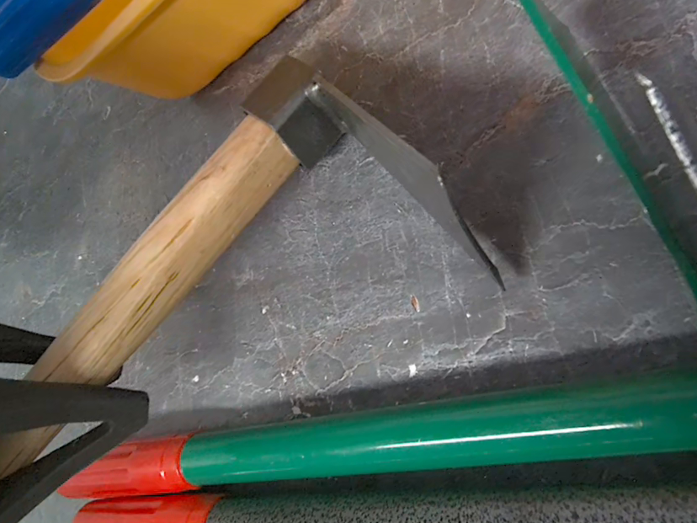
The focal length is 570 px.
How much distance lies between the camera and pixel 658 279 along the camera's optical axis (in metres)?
0.173

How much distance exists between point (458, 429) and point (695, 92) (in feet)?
0.428

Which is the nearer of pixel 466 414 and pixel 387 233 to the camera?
pixel 466 414

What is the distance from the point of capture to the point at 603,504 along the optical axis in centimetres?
15.1

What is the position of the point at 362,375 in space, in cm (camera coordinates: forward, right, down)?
(24.3, 0.7, 4.5)

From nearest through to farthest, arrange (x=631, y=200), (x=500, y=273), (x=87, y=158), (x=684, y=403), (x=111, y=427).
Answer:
(x=684, y=403) → (x=631, y=200) → (x=500, y=273) → (x=111, y=427) → (x=87, y=158)

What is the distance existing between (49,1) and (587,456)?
276mm

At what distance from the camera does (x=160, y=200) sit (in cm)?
34.6

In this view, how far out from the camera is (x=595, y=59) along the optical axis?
0.194m

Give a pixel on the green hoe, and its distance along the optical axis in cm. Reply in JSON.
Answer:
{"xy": [442, 433], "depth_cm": 19.0}

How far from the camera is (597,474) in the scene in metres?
0.176

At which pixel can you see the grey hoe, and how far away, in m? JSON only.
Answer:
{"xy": [502, 522], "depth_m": 0.167}

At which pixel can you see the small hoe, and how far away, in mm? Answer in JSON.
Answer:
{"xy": [187, 238], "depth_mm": 232}

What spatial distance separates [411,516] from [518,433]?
4.6 centimetres

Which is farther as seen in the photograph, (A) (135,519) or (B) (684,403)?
(A) (135,519)

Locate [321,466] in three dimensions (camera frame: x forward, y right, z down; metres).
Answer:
(0.224, -0.009, 0.074)

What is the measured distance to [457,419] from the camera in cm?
18.8

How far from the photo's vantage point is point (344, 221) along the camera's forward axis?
0.849ft

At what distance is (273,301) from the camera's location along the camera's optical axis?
0.921ft

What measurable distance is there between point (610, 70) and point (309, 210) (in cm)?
14.4
